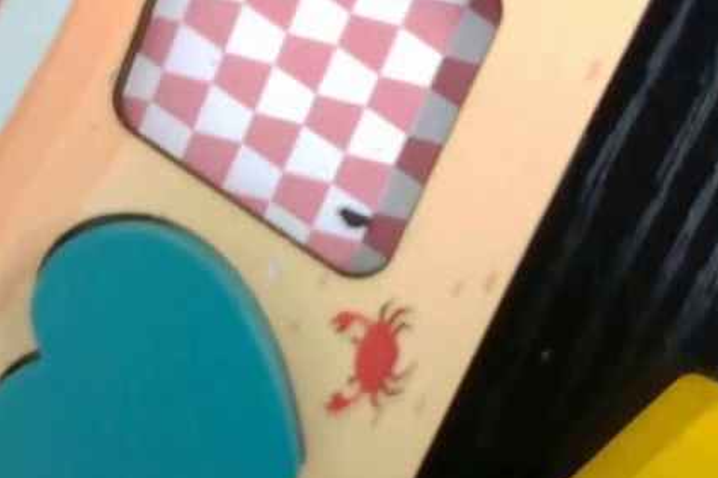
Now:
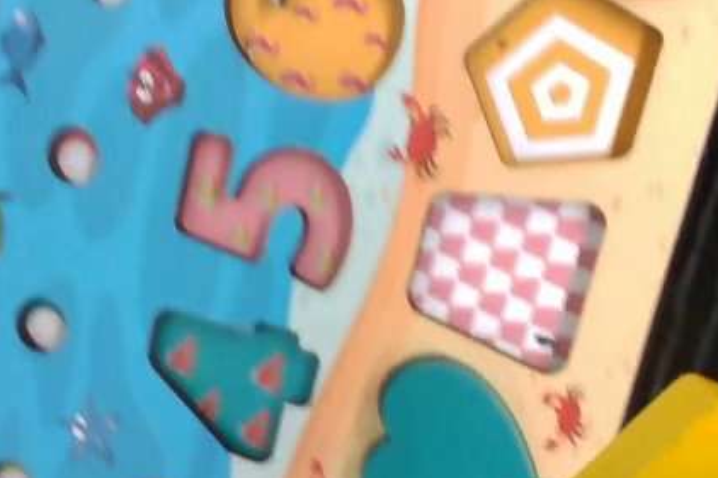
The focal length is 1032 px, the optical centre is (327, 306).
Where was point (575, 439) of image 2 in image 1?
[381, 398]
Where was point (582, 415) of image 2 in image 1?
[400, 358]
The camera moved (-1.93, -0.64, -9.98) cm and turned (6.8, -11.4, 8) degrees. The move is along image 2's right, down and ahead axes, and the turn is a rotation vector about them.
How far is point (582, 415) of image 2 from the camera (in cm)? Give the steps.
Match in image 1: (400, 358)
Lens distortion: small
Without the rotation = (400, 358) rotated by (-6.8, 11.4, -8) degrees = (630, 460)
Disparity in x = 630 − 582 = 48 px
Pixels from centre = 630 − 327 = 303 px
Depth = (focal length × move right − pixels from centre × move ahead) ÷ disparity = (1032 × (-1.93) − 303 × (-9.98)) ÷ 48 = (-1991.76 − (-3023.94)) ÷ 48 = 1032.18 ÷ 48 = 21.5 cm
